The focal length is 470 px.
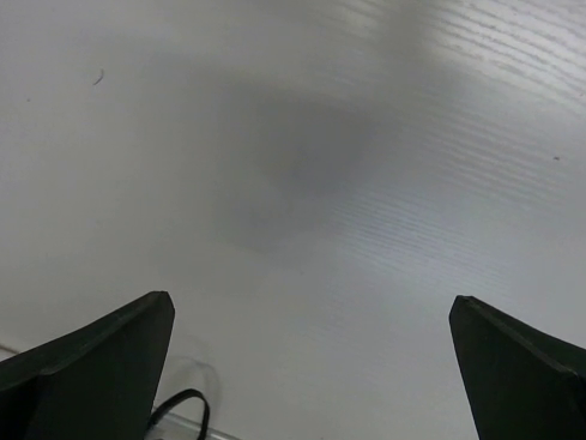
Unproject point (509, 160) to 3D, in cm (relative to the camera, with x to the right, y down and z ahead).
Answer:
(11.3, -3.1, 24.1)

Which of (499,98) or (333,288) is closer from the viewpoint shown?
(499,98)

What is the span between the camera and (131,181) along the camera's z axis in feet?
0.97

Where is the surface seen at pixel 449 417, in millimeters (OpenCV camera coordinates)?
(108, 136, 313)

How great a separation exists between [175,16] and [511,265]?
0.745 ft

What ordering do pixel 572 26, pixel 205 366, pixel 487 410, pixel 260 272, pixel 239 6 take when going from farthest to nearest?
pixel 205 366 → pixel 260 272 → pixel 239 6 → pixel 572 26 → pixel 487 410

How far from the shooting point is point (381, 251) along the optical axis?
276 mm

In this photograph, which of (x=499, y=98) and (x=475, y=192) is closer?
(x=499, y=98)

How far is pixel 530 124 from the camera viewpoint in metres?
0.23

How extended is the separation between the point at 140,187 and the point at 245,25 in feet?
0.38

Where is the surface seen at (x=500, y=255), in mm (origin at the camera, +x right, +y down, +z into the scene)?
(118, 20, 261)

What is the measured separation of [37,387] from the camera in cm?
8.0

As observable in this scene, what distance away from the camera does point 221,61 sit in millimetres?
255

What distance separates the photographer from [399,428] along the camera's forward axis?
0.33 meters

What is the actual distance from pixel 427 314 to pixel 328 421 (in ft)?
0.38

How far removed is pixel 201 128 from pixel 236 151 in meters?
0.02

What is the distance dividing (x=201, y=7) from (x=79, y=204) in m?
0.15

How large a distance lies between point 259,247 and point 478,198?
5.17 inches

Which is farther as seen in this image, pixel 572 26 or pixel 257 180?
pixel 257 180

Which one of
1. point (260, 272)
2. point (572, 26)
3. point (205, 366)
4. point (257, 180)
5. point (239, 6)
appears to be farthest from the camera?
point (205, 366)

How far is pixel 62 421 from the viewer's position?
0.287ft

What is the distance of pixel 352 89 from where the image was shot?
0.24 metres

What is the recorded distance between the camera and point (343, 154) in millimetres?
259
